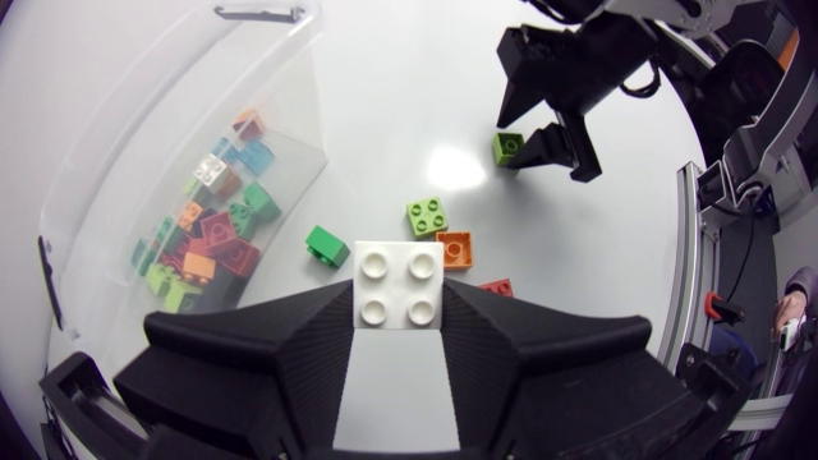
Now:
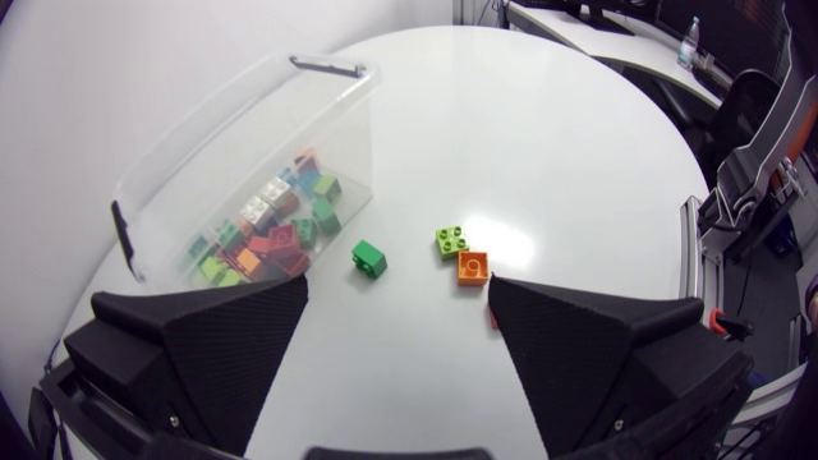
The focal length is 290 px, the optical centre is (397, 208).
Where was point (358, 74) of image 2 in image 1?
[295, 18]
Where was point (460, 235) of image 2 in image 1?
[437, 211]
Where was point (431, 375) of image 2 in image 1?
[410, 377]
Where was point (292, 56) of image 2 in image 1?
[217, 7]
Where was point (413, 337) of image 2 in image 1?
[387, 337]
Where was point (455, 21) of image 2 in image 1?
out of view
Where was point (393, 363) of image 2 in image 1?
[367, 367]
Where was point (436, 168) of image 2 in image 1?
[403, 122]
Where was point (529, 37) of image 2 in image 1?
out of view
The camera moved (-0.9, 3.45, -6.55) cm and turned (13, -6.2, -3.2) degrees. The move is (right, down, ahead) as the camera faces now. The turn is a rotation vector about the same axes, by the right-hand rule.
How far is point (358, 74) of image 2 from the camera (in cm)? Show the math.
Match in image 1: (295, 18)
Lens distortion: too large to triangulate
Depth by eye ~ 27.5 cm
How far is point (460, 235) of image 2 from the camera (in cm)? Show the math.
Match in image 1: (437, 211)
Lens distortion: small
With the camera's turn undone = (437, 211) rotated by (-13, 6.2, 3.2) degrees = (469, 282)
Shift in y = 282 - 235 = 47 px
Pixels from centre = 282 - 208 = 74 px
Depth = (focal length * move down - pixels from centre * move ahead) / shift = (290 * 3.45 - 74 * (-6.55)) / 47 = (1000.5 - (-484.7)) / 47 = 1485.2 / 47 = 31.6 cm
